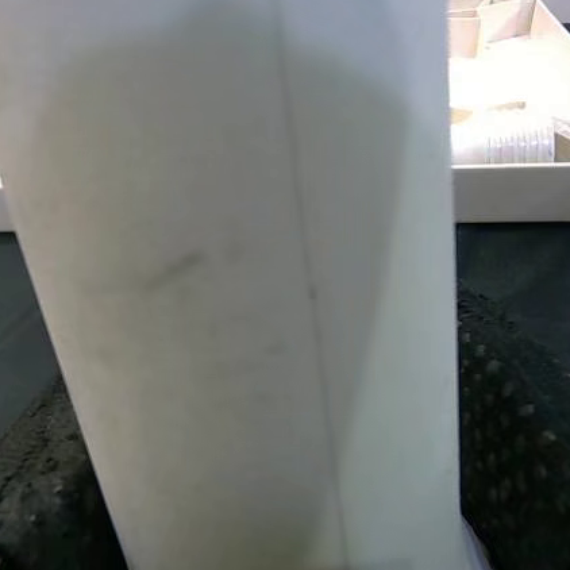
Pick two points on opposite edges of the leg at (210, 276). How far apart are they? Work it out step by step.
True size ~ 4.5 cm
Endpoints: (35, 288), (455, 260)
Size in pixels = sqrt((455 - 35)**2 + (288 - 260)**2) = 421 px
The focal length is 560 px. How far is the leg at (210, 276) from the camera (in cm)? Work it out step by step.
Distance = focal length * true size / size in pixels = 560 * 4.5 / 421 = 6.0 cm
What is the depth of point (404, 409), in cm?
5.6
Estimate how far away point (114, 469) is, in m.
0.06
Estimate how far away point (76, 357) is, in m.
0.06
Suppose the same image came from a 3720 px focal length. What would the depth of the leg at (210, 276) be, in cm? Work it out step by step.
Distance = focal length * true size / size in pixels = 3720 * 4.5 / 421 = 39.8 cm
